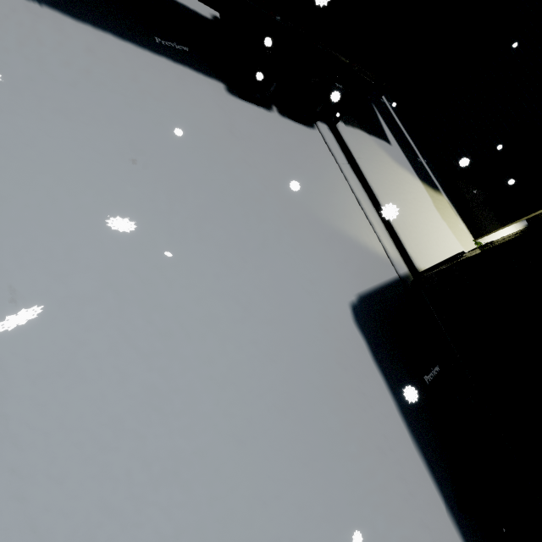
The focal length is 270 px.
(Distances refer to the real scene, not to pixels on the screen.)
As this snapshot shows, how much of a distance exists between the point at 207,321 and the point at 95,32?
4.96 metres

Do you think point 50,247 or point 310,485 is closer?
point 50,247

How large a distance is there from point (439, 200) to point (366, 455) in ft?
25.7

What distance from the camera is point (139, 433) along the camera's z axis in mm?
2594

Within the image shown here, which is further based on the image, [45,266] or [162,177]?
[162,177]

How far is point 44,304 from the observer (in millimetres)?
2623

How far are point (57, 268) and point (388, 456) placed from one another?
194 inches

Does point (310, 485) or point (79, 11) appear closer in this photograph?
point (310, 485)

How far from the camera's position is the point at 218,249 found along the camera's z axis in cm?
388

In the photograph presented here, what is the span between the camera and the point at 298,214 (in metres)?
5.11

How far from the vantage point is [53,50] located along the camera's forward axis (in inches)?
150

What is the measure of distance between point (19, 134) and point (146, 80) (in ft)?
7.45

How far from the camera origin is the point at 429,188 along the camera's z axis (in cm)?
848

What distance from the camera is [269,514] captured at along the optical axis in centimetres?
288

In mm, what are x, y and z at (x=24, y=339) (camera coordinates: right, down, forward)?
(-2222, 614, 2439)

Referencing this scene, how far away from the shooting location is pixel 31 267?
8.82 feet

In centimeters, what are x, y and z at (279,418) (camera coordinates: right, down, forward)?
(10, 183, 336)

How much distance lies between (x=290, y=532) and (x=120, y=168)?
4.77 meters

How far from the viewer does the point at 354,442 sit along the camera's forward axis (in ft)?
12.3

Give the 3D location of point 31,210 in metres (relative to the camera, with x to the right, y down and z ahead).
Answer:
(-2.55, -0.64, 2.88)

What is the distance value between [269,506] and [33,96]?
18.3 feet

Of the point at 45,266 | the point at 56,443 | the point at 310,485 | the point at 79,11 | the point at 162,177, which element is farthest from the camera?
the point at 79,11

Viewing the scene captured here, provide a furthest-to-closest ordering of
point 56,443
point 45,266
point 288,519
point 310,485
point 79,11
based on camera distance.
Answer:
point 79,11
point 310,485
point 288,519
point 45,266
point 56,443
